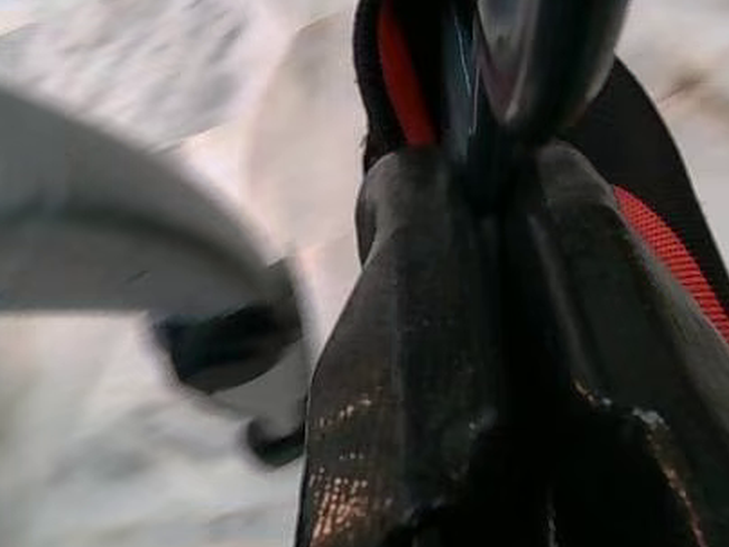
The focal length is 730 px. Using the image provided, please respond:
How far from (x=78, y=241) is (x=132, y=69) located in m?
0.802

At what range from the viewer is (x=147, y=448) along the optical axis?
83.6 centimetres

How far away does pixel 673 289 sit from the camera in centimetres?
6.4

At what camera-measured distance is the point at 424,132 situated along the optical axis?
10.2 centimetres

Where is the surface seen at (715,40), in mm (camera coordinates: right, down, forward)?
(430, -285, 847)

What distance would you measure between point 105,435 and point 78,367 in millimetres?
91

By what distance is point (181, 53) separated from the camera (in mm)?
1017

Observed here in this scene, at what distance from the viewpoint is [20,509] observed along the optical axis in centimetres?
85.4

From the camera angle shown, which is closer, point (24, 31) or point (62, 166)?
point (62, 166)

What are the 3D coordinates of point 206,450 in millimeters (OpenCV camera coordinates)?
(-171, 192, 819)

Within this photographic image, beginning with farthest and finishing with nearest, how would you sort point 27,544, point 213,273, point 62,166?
1. point 27,544
2. point 213,273
3. point 62,166

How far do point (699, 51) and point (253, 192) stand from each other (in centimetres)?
57.3

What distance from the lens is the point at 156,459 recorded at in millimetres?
831

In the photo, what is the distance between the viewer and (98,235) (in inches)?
12.05

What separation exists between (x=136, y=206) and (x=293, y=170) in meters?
0.590

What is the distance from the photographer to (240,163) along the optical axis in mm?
923

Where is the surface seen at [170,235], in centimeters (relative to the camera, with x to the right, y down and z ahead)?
(-9.0, -1.8, 34.6)

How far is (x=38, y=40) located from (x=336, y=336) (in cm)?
117.6

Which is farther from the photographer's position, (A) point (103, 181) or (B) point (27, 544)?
(B) point (27, 544)

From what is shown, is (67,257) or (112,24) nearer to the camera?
(67,257)

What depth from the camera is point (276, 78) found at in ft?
3.171

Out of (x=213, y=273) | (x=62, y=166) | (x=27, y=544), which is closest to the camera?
(x=62, y=166)

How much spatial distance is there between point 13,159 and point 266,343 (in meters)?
0.233
